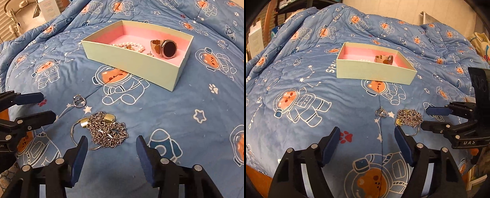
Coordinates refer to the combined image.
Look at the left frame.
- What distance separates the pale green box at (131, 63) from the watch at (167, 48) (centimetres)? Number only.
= 9.0
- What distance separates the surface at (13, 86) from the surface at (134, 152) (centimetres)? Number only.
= 35.4
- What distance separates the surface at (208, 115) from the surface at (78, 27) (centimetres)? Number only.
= 56.9
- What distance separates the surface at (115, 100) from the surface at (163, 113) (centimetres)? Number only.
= 6.9
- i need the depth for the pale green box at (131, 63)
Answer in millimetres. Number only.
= 187
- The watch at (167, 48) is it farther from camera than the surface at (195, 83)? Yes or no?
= yes
